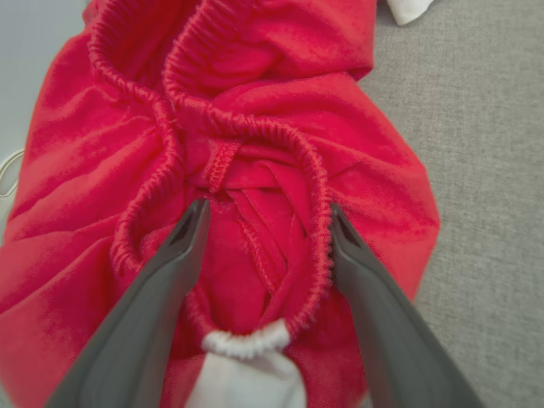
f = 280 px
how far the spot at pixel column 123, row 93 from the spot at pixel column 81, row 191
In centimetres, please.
It's about 3.9 centimetres.
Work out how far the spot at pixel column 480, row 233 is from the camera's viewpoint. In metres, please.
About 0.106 metres from the camera.
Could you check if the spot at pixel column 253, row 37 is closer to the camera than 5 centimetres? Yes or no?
No
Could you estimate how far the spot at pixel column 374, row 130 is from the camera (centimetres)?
Estimated at 10.1 centimetres.
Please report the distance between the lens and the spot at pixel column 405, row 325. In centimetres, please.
Roughly 6.4 centimetres from the viewpoint.
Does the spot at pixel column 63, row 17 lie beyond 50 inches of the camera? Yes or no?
No
